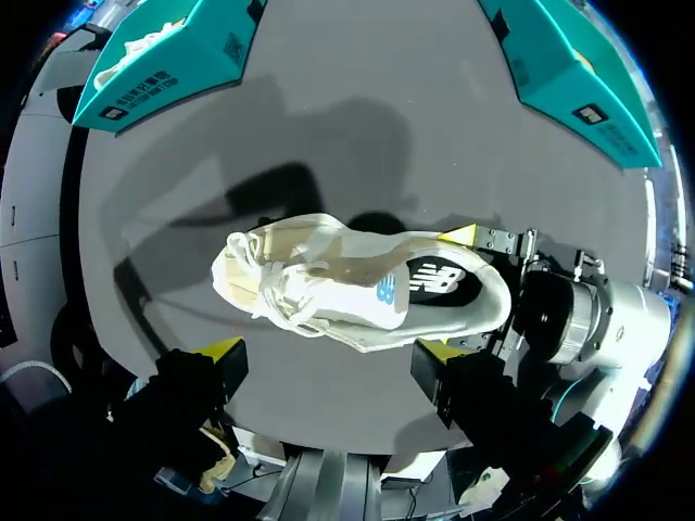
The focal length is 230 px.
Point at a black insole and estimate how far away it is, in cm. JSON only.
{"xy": [440, 282], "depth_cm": 20.9}
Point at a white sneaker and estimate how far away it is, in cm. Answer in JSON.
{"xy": [319, 277], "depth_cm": 16.4}
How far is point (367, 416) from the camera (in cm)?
29.8
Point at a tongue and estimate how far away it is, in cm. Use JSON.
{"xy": [377, 306], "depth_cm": 16.2}
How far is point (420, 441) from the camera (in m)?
0.30
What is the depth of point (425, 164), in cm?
22.9
